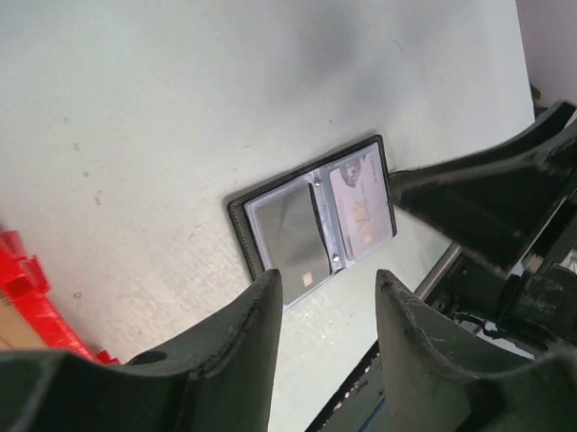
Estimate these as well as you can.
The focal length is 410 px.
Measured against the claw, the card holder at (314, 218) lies left.
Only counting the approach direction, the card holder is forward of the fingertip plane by 14 centimetres.
